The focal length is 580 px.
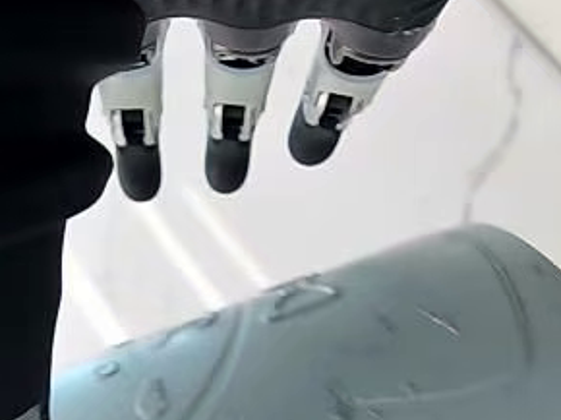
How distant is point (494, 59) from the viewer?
2.274ft

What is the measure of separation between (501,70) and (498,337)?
64.0 cm

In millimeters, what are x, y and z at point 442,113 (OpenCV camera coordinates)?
(169, -98, 706)

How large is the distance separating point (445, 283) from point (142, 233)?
0.731 metres

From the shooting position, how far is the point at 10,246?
5.3cm

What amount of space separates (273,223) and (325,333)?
0.654m

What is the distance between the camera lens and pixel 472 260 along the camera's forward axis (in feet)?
0.351

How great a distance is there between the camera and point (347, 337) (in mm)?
100

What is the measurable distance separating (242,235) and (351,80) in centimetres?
61.1

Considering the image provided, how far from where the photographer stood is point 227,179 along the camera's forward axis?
0.696 ft

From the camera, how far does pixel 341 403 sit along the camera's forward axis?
0.310 feet

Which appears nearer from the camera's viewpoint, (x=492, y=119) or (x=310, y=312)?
(x=310, y=312)

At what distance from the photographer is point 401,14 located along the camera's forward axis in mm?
118

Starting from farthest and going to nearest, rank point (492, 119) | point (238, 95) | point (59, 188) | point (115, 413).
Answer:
point (492, 119), point (238, 95), point (115, 413), point (59, 188)

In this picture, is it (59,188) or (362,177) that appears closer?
(59,188)

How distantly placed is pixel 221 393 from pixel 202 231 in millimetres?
689

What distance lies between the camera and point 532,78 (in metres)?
0.683

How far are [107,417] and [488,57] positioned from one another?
671mm

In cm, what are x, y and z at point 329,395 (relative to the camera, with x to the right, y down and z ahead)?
(0.8, 3.0, 9.5)

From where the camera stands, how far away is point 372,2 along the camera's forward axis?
0.365 ft

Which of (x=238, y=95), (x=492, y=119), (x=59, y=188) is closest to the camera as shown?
(x=59, y=188)

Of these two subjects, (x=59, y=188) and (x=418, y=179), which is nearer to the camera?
(x=59, y=188)

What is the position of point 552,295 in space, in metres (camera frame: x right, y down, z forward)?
(0.042, 0.014, 0.102)
